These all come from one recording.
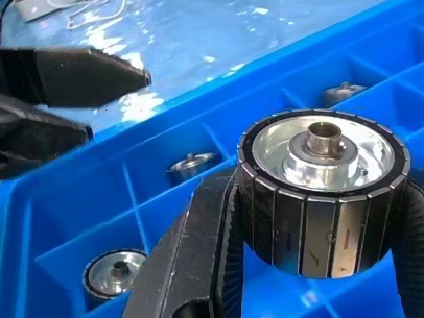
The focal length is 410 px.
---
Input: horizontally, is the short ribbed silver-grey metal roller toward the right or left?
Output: Right.
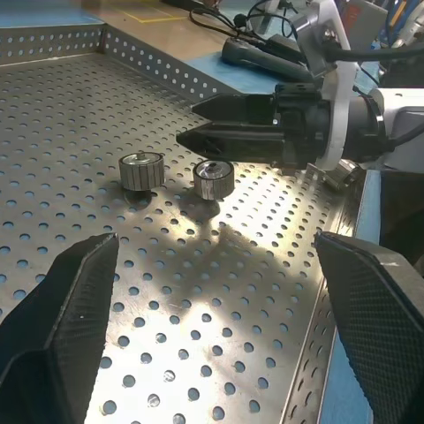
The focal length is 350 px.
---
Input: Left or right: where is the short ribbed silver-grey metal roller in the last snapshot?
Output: Left.
